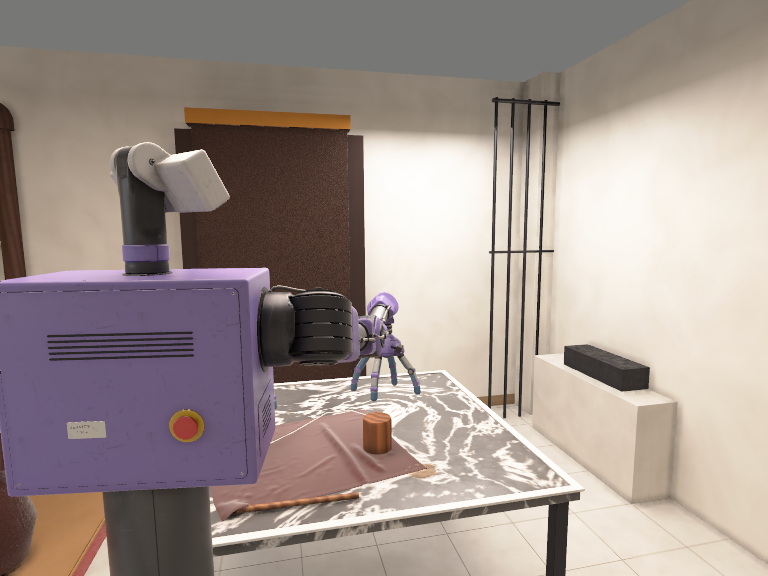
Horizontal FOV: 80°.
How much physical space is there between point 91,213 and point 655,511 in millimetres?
3779

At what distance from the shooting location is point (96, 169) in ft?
9.799

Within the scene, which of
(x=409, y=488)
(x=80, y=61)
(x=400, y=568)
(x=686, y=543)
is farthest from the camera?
(x=80, y=61)

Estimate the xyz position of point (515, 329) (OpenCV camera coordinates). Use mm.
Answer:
(1091, 344, 3810)

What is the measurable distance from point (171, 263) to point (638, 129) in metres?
3.067

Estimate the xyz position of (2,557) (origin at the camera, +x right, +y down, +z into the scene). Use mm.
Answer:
(-1605, 1134, 1932)

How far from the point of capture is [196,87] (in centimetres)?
305.8

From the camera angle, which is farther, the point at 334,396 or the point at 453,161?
the point at 453,161

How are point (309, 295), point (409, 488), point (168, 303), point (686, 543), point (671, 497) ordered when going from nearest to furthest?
point (168, 303) < point (309, 295) < point (409, 488) < point (686, 543) < point (671, 497)

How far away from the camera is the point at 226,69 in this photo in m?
3.085

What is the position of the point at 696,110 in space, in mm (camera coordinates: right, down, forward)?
(1554, -883, 2283)

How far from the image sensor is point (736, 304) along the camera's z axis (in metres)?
2.118

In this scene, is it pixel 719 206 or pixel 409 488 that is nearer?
pixel 409 488

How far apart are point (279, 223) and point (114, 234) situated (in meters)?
1.111

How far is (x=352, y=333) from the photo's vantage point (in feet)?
2.578

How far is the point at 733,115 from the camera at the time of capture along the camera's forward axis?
2100 mm

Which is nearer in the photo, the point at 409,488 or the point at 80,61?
the point at 409,488

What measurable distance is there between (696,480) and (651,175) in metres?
1.637

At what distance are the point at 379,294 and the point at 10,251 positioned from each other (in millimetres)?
2709

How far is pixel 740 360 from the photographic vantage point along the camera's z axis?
6.921ft

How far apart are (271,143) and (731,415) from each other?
2914 mm

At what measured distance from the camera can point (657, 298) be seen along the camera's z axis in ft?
8.404

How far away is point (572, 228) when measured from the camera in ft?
10.759
